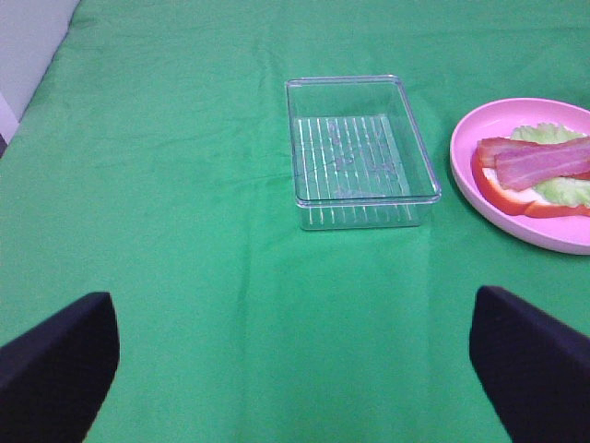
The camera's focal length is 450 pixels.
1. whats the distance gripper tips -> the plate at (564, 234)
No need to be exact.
0.41 m
